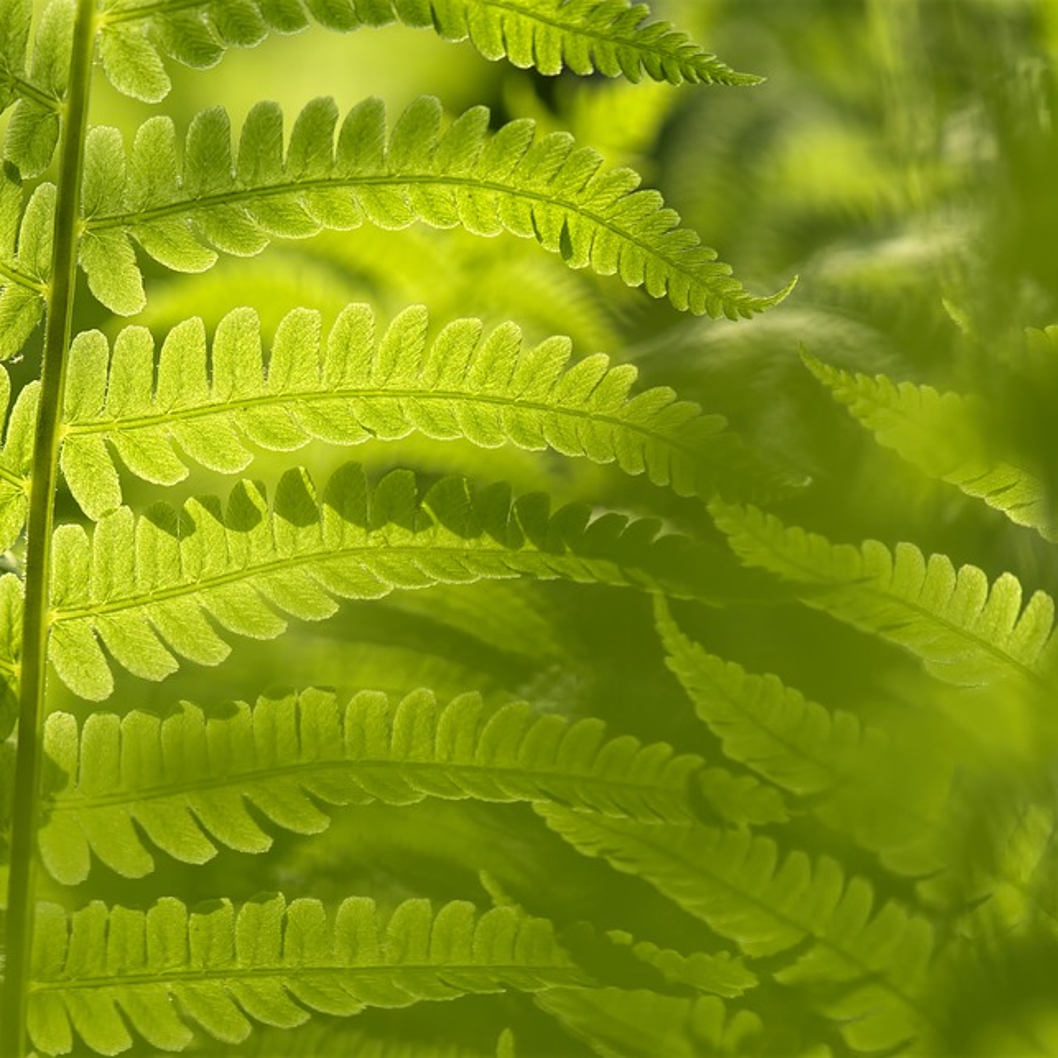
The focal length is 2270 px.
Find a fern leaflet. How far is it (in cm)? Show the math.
Pixel: (343, 769)
Edge pixels: (60, 782), (764, 788)
Apparent span = √((764 − 60)² + (788 − 782)²) = 704 px
Real span ≈ 9.0 cm
Distance from the camera = focal length × real span ÷ apparent span = 2270 × 9.0 ÷ 704 = 29.0 cm
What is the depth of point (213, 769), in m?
0.29
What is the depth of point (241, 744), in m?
0.29
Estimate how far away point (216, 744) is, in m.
0.29
